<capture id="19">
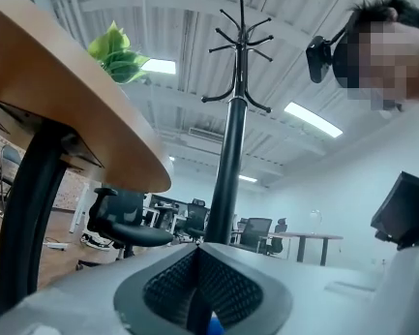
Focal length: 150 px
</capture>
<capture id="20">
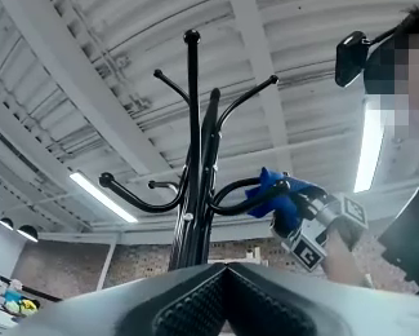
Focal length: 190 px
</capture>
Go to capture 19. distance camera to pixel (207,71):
2.27 metres
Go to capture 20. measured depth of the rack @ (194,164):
0.29 metres
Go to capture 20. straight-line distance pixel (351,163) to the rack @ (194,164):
2.82 metres
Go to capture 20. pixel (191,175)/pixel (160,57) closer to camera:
pixel (191,175)
